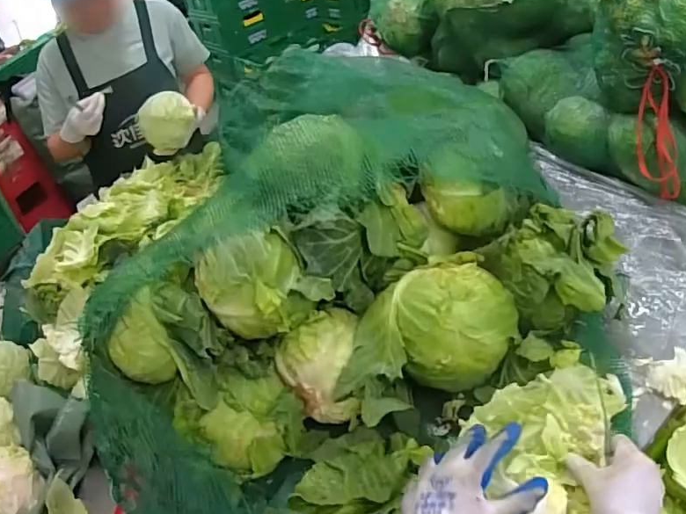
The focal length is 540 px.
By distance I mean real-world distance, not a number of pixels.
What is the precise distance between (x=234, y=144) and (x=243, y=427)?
29.17 inches

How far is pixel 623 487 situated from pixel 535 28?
93.9 centimetres

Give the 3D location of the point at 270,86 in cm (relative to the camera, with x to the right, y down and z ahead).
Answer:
(-20.9, -44.2, 138.7)

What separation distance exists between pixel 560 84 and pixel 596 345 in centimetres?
56.1

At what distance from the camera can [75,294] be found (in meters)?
0.865

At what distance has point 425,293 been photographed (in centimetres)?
60.0

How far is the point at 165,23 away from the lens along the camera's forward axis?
1.307m

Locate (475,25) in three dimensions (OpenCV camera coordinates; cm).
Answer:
(27.2, -51.5, 109.3)

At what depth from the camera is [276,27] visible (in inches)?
118.84

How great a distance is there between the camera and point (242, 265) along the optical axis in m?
0.581

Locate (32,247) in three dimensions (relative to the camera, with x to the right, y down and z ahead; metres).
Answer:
(-0.807, -0.016, 1.211)

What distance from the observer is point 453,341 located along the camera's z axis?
0.582m

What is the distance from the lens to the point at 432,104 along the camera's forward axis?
101.5 centimetres

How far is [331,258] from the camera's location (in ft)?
2.129

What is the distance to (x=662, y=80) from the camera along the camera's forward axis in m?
0.698

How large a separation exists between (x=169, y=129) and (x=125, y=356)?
66.1 cm
